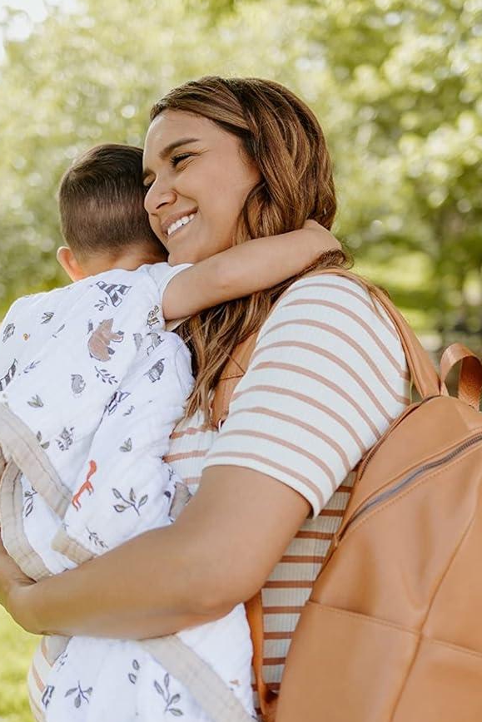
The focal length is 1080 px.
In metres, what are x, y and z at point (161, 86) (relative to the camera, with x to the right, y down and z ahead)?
(-1.02, -3.49, 14.14)

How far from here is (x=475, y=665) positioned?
1.33m

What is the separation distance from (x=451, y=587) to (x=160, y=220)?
77cm

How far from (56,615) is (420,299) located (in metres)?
25.1

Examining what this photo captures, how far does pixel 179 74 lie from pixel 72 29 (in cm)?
147

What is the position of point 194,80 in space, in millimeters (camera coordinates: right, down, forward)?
(-71, -428, 1691)

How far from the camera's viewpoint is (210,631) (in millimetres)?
1341

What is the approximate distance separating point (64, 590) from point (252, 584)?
28 cm

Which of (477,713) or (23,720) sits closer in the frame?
(477,713)

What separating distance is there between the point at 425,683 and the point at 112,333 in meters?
0.65

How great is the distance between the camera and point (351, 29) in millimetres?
17647

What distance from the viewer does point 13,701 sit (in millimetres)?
4697

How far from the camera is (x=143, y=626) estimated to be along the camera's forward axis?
4.37ft

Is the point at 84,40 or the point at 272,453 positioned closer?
the point at 272,453

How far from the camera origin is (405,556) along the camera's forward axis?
4.33 ft

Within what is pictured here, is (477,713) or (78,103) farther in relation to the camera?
(78,103)

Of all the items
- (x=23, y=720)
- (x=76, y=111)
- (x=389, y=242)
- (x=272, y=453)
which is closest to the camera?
(x=272, y=453)

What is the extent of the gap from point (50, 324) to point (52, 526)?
0.99 feet

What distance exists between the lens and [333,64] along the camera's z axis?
18.8 m

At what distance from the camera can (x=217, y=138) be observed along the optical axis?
1.64 metres

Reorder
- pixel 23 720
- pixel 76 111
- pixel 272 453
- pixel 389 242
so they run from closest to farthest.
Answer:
pixel 272 453 < pixel 23 720 < pixel 76 111 < pixel 389 242

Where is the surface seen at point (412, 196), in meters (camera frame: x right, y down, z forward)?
(3.01, -2.87, 19.13)

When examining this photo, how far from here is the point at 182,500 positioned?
143 cm
